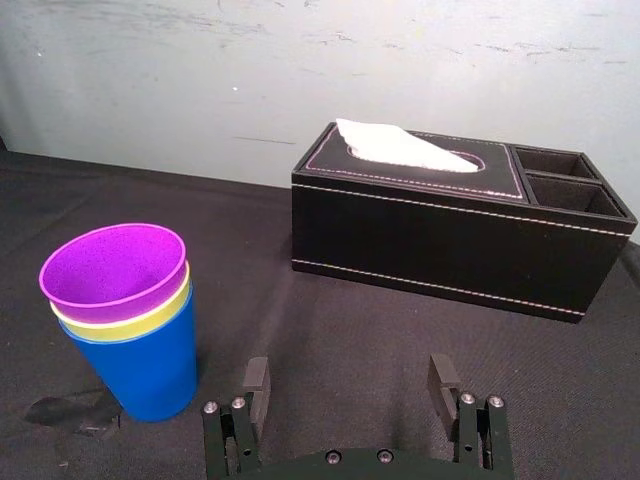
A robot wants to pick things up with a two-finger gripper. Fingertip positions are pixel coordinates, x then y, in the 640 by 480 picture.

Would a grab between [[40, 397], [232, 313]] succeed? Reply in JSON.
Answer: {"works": false, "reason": "slips"}

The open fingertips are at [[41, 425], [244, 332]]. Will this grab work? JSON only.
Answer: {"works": false, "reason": "slips"}

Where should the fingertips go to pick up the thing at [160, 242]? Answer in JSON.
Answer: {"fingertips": [[35, 337], [211, 278]]}

